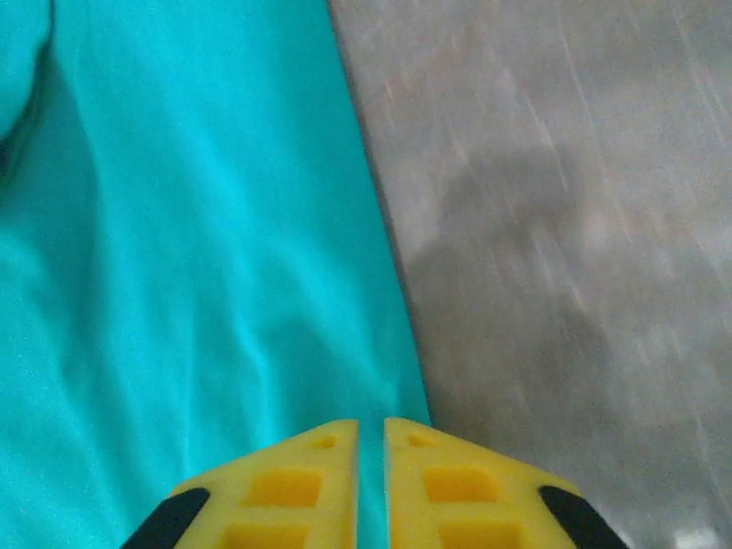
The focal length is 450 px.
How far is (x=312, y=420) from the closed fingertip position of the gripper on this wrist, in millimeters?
17

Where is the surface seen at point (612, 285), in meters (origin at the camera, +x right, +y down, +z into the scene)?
(0.046, 0.003, 0.085)

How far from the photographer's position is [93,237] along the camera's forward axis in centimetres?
11.9

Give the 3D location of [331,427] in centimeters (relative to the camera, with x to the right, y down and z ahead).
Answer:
(-0.7, 2.9, 8.4)

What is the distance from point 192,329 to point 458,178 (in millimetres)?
74

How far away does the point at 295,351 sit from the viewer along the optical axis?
0.341 ft

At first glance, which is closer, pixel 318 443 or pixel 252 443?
pixel 318 443

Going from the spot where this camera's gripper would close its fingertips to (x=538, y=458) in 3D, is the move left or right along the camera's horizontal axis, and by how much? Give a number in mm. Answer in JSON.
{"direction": "right", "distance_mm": 35}

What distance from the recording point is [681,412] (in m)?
0.085

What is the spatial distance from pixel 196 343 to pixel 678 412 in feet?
0.351

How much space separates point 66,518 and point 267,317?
97mm

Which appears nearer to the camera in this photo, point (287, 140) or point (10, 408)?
point (287, 140)

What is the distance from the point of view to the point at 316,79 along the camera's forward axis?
0.094 m

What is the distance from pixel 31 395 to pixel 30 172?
2.54 inches

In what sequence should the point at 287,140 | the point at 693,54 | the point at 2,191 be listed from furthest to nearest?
the point at 2,191 → the point at 287,140 → the point at 693,54

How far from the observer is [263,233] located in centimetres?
10.2

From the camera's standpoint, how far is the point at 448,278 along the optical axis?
9.3 cm

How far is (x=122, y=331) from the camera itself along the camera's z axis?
0.393 feet

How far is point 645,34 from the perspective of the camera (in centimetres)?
7.8

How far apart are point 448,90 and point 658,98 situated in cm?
3.7

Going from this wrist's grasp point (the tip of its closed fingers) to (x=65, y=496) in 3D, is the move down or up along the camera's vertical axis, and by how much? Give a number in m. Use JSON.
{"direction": "down", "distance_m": 0.033}

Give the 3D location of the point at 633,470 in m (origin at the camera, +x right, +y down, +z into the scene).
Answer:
(0.052, 0.040, 0.089)

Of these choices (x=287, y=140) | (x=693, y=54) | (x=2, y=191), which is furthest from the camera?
(x=2, y=191)

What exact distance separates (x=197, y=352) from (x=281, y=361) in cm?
2.4

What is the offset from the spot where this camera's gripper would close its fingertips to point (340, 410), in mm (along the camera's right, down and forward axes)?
(-7, -3, 9)

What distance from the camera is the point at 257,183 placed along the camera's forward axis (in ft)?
0.330

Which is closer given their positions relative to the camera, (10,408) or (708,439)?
(708,439)
